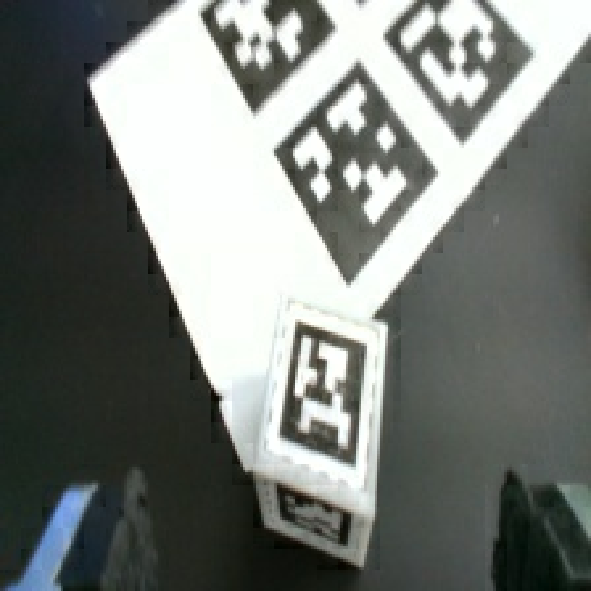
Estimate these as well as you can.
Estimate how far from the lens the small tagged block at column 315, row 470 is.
The camera is 10.4 cm from the small tagged block at column 315, row 470.

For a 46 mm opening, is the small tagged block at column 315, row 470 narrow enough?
Yes.

